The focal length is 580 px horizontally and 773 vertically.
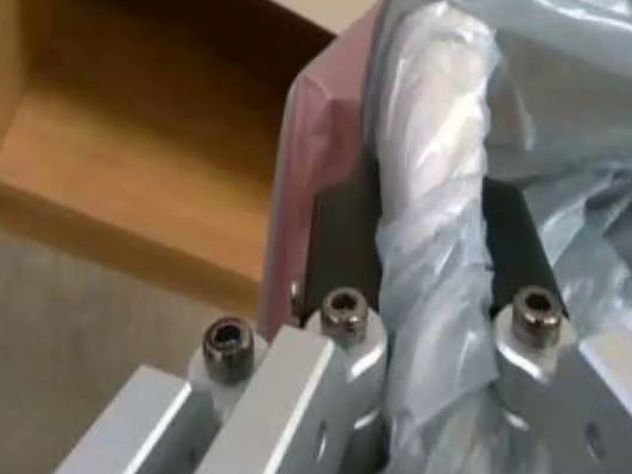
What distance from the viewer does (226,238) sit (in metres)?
0.516

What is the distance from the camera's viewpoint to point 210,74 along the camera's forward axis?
588 millimetres

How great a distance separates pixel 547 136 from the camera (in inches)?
4.78

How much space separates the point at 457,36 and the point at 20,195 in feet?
1.459

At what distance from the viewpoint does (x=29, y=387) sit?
0.467 m

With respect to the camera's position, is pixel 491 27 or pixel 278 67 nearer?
pixel 491 27

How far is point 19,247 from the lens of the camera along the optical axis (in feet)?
1.662

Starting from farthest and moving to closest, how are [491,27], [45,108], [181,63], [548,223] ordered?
[181,63] > [45,108] > [548,223] > [491,27]

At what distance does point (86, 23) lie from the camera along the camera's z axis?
548 mm

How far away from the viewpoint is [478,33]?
9.8 centimetres

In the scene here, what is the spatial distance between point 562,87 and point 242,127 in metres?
0.483

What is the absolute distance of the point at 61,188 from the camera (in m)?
0.470

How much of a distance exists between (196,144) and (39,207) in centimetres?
13.7

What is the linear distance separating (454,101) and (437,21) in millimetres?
13

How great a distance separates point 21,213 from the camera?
18.96 inches

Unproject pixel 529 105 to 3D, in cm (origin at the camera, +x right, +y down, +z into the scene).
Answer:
(4.4, -2.1, 11.7)

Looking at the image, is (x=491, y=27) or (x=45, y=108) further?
(x=45, y=108)

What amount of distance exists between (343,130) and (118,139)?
0.422 metres

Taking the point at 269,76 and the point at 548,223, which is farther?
the point at 269,76

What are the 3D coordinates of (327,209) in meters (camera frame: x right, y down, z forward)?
(0.002, -0.004, 0.111)

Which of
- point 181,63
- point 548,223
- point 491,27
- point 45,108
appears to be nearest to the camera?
point 491,27

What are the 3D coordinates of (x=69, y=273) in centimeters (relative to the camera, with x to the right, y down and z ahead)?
(-20.9, 2.2, 51.6)

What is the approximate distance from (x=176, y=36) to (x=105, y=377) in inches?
10.19
